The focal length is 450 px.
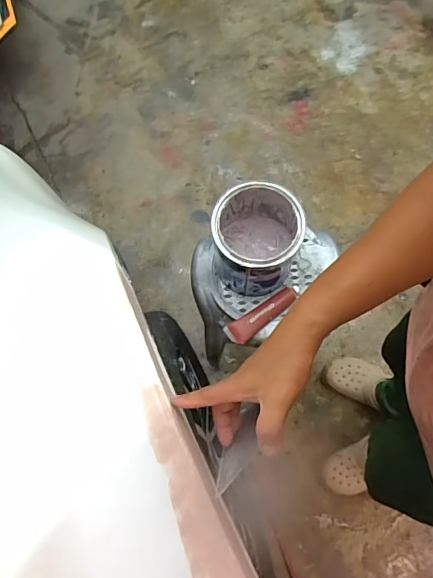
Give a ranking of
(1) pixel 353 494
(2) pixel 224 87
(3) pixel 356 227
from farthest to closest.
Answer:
1. (2) pixel 224 87
2. (3) pixel 356 227
3. (1) pixel 353 494

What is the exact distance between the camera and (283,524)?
1.240m

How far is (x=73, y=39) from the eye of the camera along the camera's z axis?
1.753 meters

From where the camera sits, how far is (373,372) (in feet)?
4.204

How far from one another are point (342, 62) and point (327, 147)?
363mm

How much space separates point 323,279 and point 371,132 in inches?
51.69

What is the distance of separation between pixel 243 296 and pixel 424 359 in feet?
1.503

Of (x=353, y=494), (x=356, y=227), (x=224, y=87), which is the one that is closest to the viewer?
(x=353, y=494)

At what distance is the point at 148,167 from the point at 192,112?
272 mm

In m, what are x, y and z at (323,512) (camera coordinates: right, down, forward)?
(0.296, 0.619, 1.239)

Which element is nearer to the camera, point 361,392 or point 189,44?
point 361,392

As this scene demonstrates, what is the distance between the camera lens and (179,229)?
150.8 centimetres

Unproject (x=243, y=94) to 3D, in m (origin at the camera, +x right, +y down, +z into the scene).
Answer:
(0.098, -0.710, 1.630)

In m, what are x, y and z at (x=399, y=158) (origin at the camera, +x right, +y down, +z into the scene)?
(0.631, -0.449, 1.538)

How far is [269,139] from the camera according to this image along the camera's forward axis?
157.1 cm

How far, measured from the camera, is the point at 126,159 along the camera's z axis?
157.1cm

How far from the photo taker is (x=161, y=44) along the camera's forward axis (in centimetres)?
170.1

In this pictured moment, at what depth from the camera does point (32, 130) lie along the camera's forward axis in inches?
65.14

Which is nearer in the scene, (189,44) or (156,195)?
(156,195)

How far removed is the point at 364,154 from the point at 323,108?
227 mm

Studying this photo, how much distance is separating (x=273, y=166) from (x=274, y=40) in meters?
0.523

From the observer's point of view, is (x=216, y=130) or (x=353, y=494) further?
(x=216, y=130)

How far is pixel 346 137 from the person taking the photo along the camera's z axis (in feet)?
5.117
